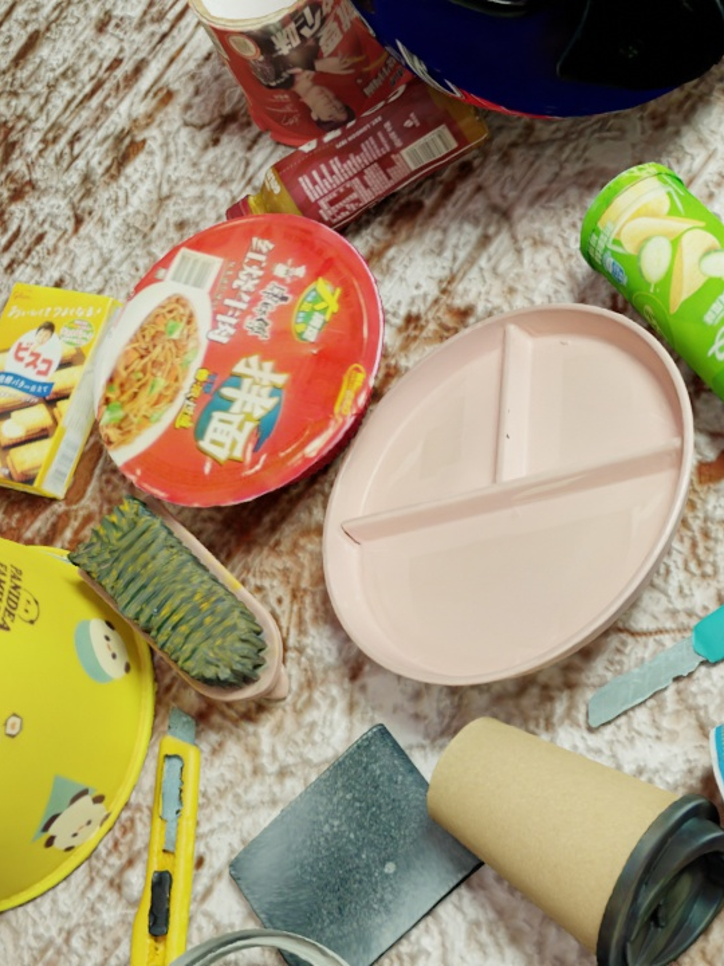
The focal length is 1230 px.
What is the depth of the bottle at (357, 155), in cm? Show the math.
Endpoints: (226, 219), (441, 93)
Physical span ≈ 16.0 cm
Span in pixels = sqrt((441 - 226)^2 + (219 - 93)^2) = 249 px
Distance = focal length * physical span / span in pixels = 1230 * 16.0 / 249 = 79.0 cm
